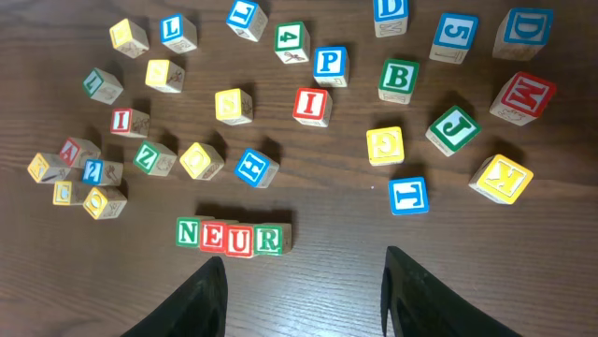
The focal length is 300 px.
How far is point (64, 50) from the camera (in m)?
0.448
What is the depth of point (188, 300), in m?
0.068
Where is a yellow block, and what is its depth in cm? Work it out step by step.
Location: (385, 139)
Edges: (383, 129), (387, 164)
Apparent size = √((387 − 383)² + (164 − 129)²) = 35 px
Physical size ≈ 3.2 cm
Depth = focal length × physical size / apparent size = 300 × 3.2 / 35 = 27.4 cm
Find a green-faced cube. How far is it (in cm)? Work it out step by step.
Location: (453, 130)
Edges: (440, 118), (465, 143)
Apparent size = √((465 − 440)² + (143 − 118)²) = 35 px
Physical size ≈ 2.9 cm
Depth = focal length × physical size / apparent size = 300 × 2.9 / 35 = 24.9 cm
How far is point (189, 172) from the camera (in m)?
0.328
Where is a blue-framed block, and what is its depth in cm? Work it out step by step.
Location: (416, 196)
Edges: (389, 198), (426, 194)
Apparent size = √((426 − 389)² + (198 − 194)²) = 37 px
Physical size ≈ 3.1 cm
Depth = focal length × physical size / apparent size = 300 × 3.1 / 37 = 25.1 cm
